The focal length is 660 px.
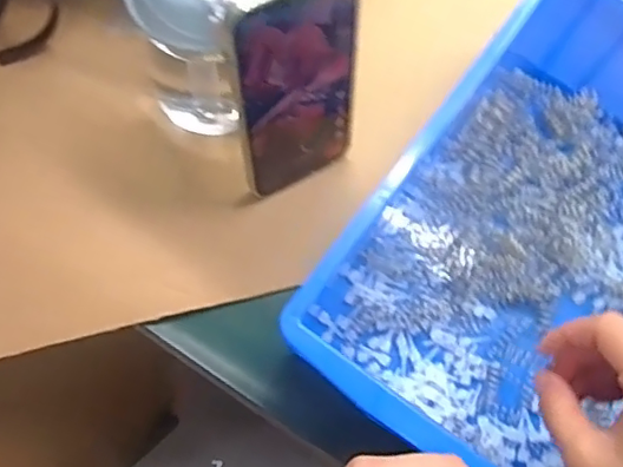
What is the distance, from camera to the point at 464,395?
1.277 feet

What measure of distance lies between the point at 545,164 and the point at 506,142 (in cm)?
2.9

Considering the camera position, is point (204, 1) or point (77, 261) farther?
point (77, 261)

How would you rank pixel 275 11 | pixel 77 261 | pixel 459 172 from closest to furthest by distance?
1. pixel 275 11
2. pixel 77 261
3. pixel 459 172

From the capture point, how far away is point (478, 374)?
1.296 feet

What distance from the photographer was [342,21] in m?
0.35

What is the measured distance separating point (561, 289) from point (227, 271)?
0.21 m

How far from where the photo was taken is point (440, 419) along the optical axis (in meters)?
0.38

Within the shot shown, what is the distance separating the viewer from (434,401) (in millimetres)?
385

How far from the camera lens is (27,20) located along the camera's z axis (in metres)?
0.45

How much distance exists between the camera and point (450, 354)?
398 millimetres

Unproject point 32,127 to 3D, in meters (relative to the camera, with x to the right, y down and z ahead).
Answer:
(-0.181, -0.067, 0.430)

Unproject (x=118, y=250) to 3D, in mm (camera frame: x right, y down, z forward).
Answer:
(-118, 11, 403)

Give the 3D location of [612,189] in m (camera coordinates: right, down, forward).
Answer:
(0.196, -0.027, 0.440)

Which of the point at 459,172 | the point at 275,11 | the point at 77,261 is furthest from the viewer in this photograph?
the point at 459,172

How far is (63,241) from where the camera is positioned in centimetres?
40.1

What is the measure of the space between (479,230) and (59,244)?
0.855 ft

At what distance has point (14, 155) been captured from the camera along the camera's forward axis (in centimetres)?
41.9

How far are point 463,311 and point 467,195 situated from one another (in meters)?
0.08

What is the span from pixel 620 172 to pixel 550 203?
2.30 inches

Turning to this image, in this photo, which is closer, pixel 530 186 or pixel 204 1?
pixel 204 1

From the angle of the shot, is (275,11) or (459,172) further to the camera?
(459,172)

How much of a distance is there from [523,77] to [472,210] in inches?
4.46
